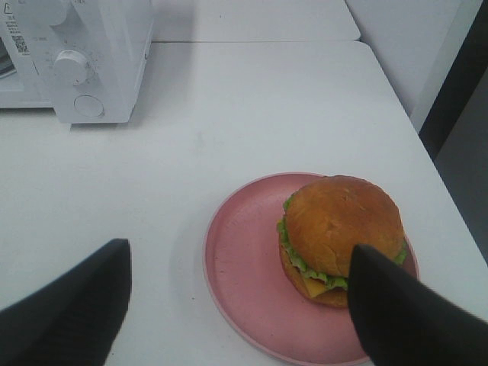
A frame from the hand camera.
### Which one, up or down in the camera frame, makes the tool point straight at the pink plate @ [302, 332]?
down

### how far is the pink plate in front of gripper along the direction its pointing
(in cm) No need to be exact. Leave out the unit.
17

### How far left or right of the fingertips is the pink plate? (in cm) No need to be exact.
6 right

### How far must I translate sideways so my jaws align with the round button @ [88, 106]? (in cm) No need to be exact.
19 left

### Q: lateral offset of the burger from the end effector's fingertips. (in cm) No need to be exact.
8 right

